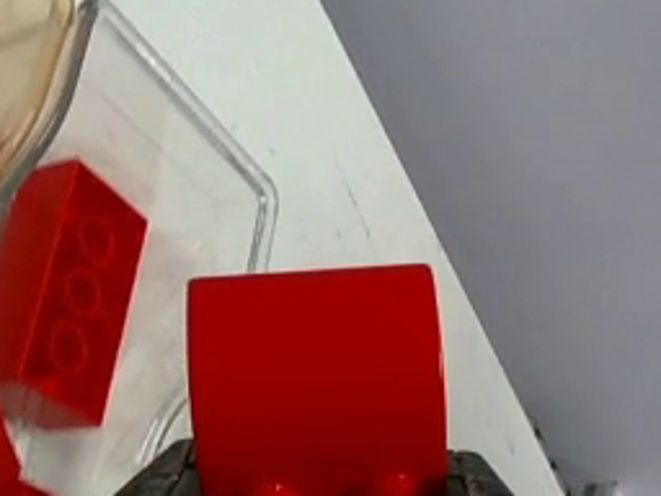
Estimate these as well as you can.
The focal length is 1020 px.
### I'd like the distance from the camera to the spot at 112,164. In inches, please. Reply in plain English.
The z-distance from the camera to the spot at 112,164 is 10.8 inches.

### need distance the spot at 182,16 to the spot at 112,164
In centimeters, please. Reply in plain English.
From the spot at 182,16 to the spot at 112,164 it is 11.2 centimeters.

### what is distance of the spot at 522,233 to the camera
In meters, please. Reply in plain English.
In this image, the depth of the spot at 522,233 is roughly 0.567 meters.

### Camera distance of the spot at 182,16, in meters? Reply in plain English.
From the viewpoint of this photo, the spot at 182,16 is 0.369 meters away.

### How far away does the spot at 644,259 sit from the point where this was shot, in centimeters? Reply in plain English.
From where the picture was taken, the spot at 644,259 is about 55.5 centimeters away.

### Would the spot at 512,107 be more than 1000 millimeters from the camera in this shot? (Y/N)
N

